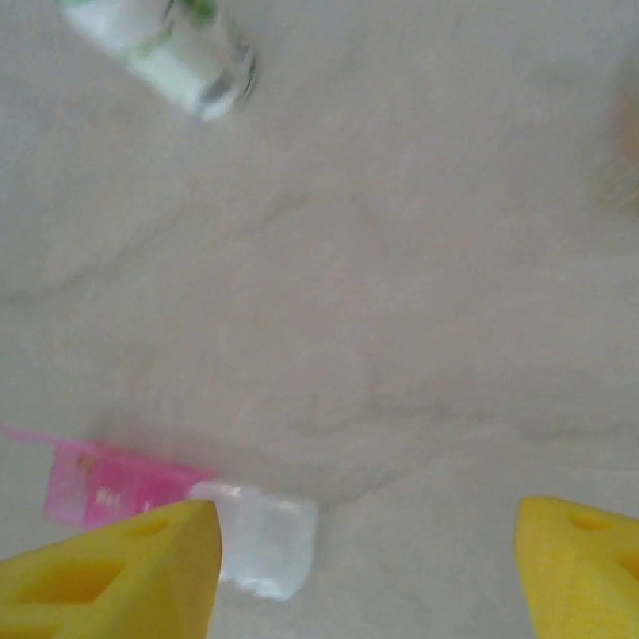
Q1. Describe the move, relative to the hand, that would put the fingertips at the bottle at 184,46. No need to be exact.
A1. left by 80 mm, up by 81 mm, forward by 196 mm

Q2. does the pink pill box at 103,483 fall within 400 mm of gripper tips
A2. yep

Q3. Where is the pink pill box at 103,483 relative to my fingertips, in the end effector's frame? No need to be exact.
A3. left by 129 mm, down by 113 mm, forward by 132 mm

